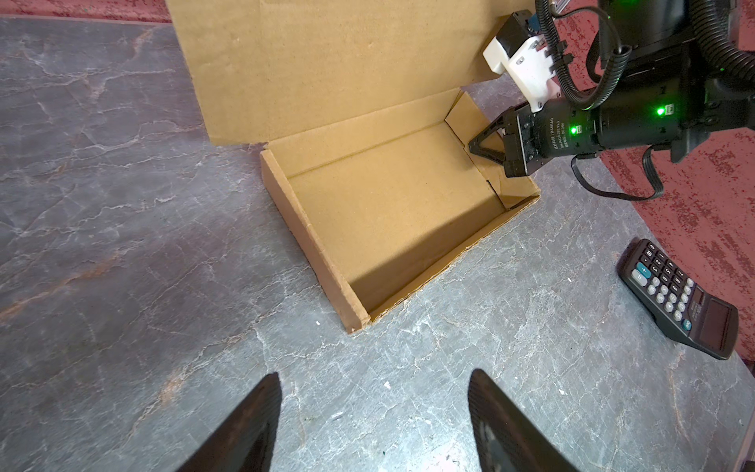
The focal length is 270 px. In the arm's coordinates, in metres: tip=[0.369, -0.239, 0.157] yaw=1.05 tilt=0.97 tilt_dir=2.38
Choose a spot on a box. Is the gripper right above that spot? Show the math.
Box: pixel (334, 79)
Going straight down, the gripper lands at: (316, 379)
Gap right in the image ≈ -0.021 m, after correcting for the viewing angle (in raw pixels, the point is right of the landing spot)
Gap up in the image ≈ 0.195 m
Image right, in the arm's axes = (cos(yaw), sin(yaw)) = (cos(1.05), sin(1.05)) = (0.498, 0.867)
Image up, in the arm's axes = (-sin(yaw), cos(yaw)) = (-0.867, 0.498)
Move = gap right * image right + gap up * image up = -0.021 * (0.498, 0.867) + 0.195 * (-0.867, 0.498) = (-0.180, 0.079) m
Target = tip + move = (0.369, -0.239) + (-0.180, 0.079) = (0.189, -0.160) m
Length of the move = sqrt((-0.180)^2 + 0.079^2) = 0.197 m
Lined up (within 0.02 m)? 0.197 >= 0.02, so no
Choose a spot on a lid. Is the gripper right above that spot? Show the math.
Lid: pixel (295, 66)
Going straight down, the gripper lands at: (316, 379)
Gap right in the image ≈ -0.049 m
Gap up in the image ≈ 0.176 m
Image right, in the arm's axes = (cos(yaw), sin(yaw)) = (cos(1.05), sin(1.05)) = (0.498, 0.867)
Image up, in the arm's axes = (-sin(yaw), cos(yaw)) = (-0.867, 0.498)
Move = gap right * image right + gap up * image up = -0.049 * (0.498, 0.867) + 0.176 * (-0.867, 0.498) = (-0.177, 0.045) m
Target = tip + move = (0.369, -0.239) + (-0.177, 0.045) = (0.192, -0.194) m
Length of the move = sqrt((-0.177)^2 + 0.045^2) = 0.183 m
Lined up (within 0.02 m)? 0.183 >= 0.02, so no
